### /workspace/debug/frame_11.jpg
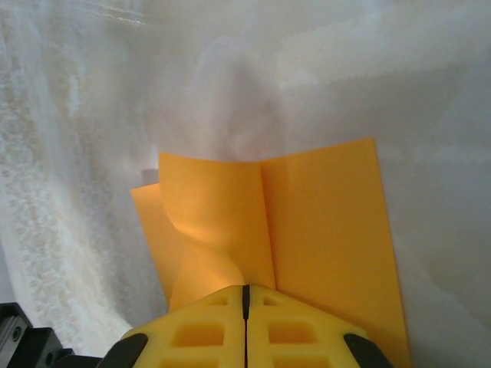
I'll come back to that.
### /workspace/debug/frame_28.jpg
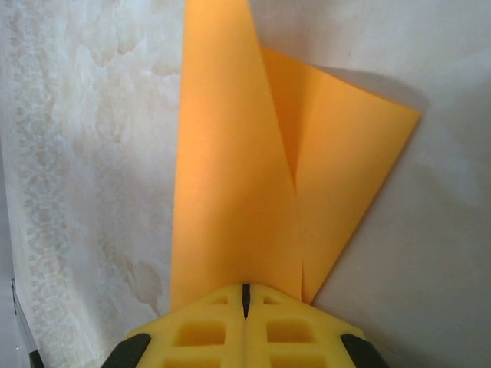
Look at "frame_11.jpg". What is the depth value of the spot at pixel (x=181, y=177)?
9.7 cm
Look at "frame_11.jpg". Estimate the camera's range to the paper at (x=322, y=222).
7.3 cm
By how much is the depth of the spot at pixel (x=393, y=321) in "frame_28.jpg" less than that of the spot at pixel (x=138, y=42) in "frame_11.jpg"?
4.6 cm
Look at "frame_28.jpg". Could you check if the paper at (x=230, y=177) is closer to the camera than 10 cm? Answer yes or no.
yes
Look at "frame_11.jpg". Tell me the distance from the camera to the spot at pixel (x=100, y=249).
18.6 cm
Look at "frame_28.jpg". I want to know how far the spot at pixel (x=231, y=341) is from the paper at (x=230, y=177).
4.0 cm
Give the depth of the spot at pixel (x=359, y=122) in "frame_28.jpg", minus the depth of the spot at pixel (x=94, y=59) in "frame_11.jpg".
-7.4 cm
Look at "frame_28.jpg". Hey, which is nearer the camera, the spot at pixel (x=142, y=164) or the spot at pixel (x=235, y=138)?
the spot at pixel (x=235, y=138)
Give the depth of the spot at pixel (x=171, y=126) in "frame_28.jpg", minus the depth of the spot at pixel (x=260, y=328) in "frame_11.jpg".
5.5 cm
